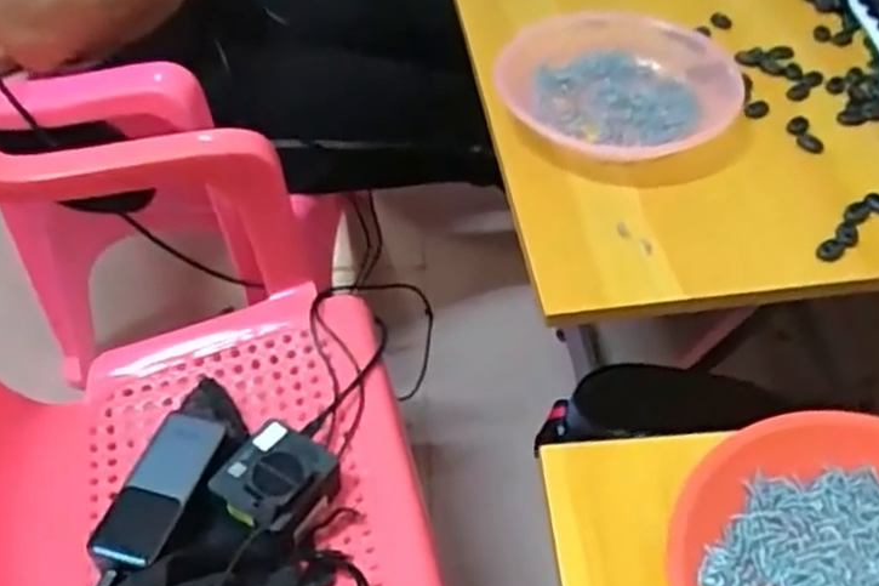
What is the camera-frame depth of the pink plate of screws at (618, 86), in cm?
71.2
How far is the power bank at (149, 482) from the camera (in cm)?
66.0
